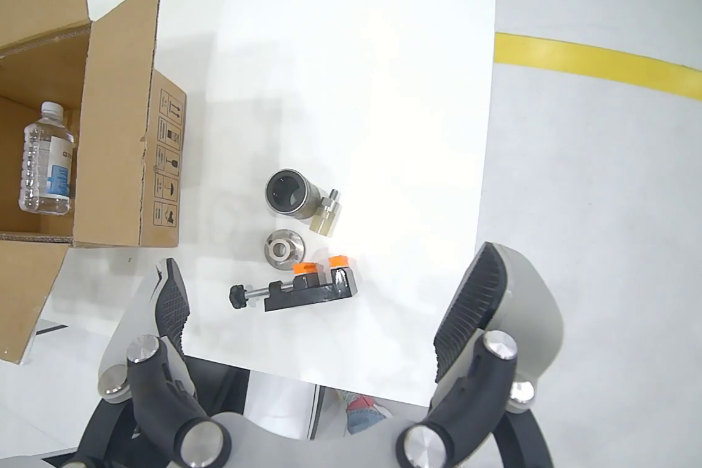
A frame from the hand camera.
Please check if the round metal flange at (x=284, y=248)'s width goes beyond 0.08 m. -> no
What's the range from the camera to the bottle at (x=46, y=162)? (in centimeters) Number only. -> 45.7
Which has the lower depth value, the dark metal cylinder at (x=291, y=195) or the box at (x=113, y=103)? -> box
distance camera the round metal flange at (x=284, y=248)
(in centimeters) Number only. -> 39.9
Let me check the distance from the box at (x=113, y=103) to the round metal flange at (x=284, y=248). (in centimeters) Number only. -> 24.4
